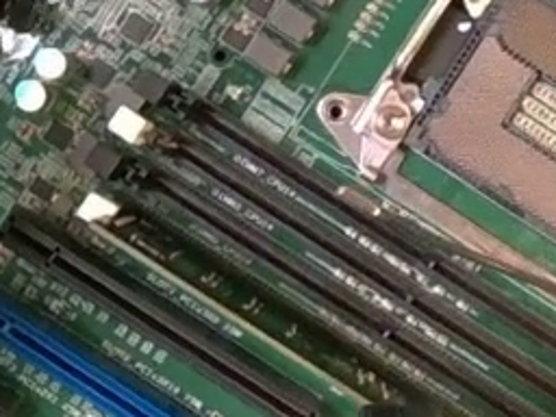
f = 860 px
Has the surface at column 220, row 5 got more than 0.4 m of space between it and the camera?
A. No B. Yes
A. No
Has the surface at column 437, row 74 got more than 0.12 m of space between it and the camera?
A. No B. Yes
B. Yes
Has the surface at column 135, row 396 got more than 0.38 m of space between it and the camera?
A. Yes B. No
B. No
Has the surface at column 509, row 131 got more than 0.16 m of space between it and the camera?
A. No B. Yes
B. Yes
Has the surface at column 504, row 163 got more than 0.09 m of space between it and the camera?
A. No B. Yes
B. Yes
